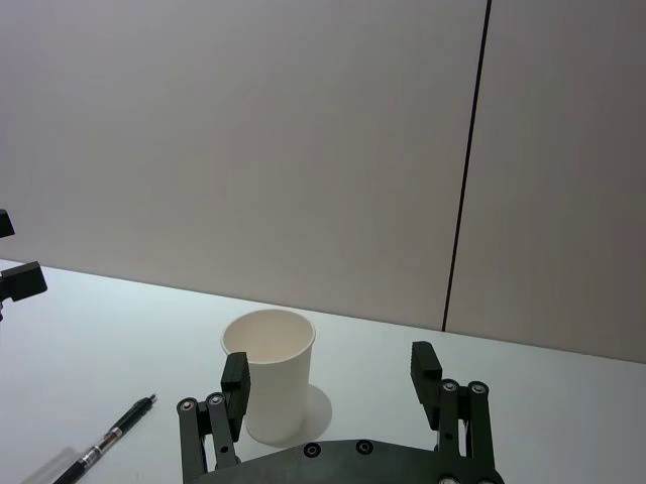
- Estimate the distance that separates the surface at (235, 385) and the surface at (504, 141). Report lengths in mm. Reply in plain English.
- Measured point to point, the surface at (235, 385) and the surface at (504, 141) are 406 mm apart.
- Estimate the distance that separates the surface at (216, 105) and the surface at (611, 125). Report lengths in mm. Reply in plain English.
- Measured point to point, the surface at (216, 105) and the surface at (611, 125) are 457 mm apart.
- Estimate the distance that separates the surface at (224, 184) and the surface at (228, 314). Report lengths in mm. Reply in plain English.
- Measured point to point, the surface at (224, 184) and the surface at (228, 314) are 195 mm apart.
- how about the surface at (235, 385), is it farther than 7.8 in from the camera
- no
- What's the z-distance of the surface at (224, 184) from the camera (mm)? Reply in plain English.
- Relative to the camera, the surface at (224, 184) sits at a depth of 576 mm.
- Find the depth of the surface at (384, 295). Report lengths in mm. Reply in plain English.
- The surface at (384, 295) lies at roughly 565 mm from the camera.
